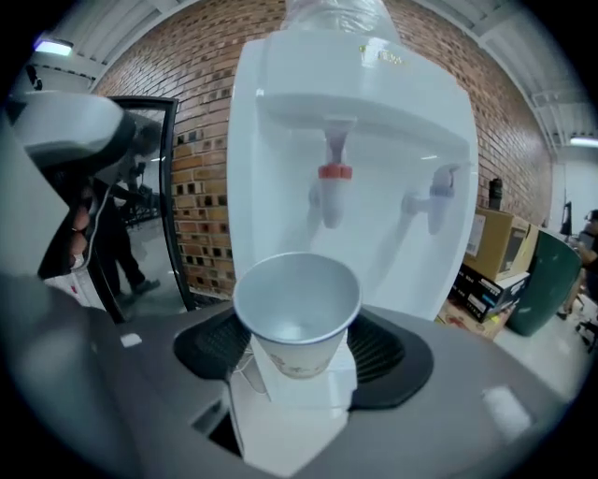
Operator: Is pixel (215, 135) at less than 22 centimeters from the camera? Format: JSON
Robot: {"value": false}
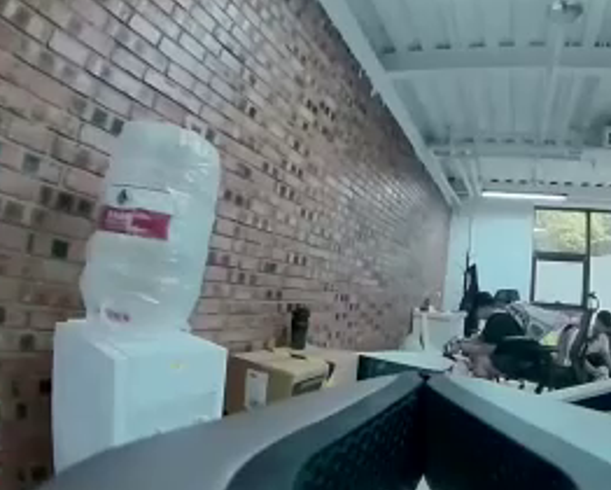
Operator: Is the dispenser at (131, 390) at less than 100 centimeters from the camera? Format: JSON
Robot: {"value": true}
